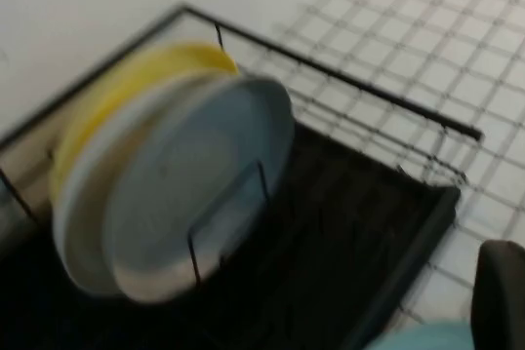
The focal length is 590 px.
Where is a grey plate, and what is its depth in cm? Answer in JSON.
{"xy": [232, 124], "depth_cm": 44.5}
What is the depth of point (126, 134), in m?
0.373
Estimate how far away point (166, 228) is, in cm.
43.9
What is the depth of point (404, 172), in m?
0.559
